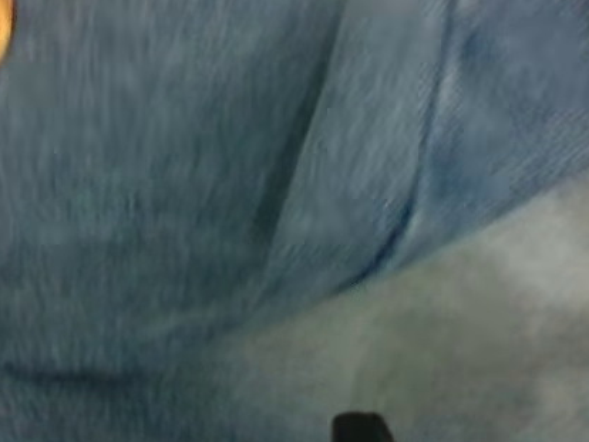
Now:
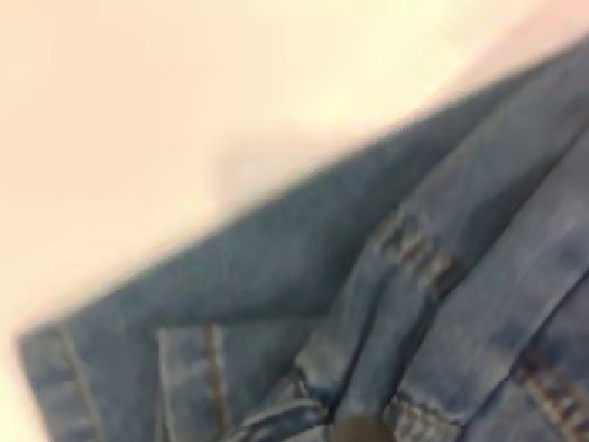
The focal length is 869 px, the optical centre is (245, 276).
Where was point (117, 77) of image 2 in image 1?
out of view
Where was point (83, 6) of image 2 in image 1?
out of view
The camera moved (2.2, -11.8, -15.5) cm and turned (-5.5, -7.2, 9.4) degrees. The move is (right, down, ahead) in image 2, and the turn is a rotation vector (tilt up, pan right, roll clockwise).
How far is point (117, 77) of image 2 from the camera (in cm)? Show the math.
In image 1: out of view, so can't triangulate
Estimated depth ≈ 30.4 cm
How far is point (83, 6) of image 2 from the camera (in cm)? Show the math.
In image 1: out of view, so can't triangulate
Estimated depth ≈ 30.7 cm
